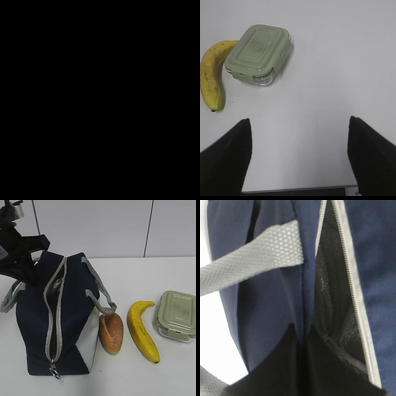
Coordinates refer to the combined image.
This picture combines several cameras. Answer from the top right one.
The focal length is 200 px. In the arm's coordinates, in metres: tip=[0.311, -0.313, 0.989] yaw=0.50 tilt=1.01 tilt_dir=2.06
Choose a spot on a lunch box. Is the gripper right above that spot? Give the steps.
Lunch box: at (258, 53)
Where the gripper would land: (295, 187)
Gap right in the image ≈ -0.074 m
Gap up in the image ≈ 0.236 m
Image right, in the arm's axes = (cos(yaw), sin(yaw)) = (cos(0.50), sin(0.50)) = (0.878, 0.479)
Image up, in the arm's axes = (-sin(yaw), cos(yaw)) = (-0.479, 0.878)
Move = gap right × image right + gap up × image up = -0.074 × (0.878, 0.479) + 0.236 × (-0.479, 0.878) = (-0.178, 0.172) m
New position = tip + move = (0.311, -0.313) + (-0.178, 0.172) = (0.133, -0.141) m
Length of the move = √((-0.178)² + 0.172²) = 0.248 m
Lined up (within 0.02 m)? 0.248 ≥ 0.02, so no
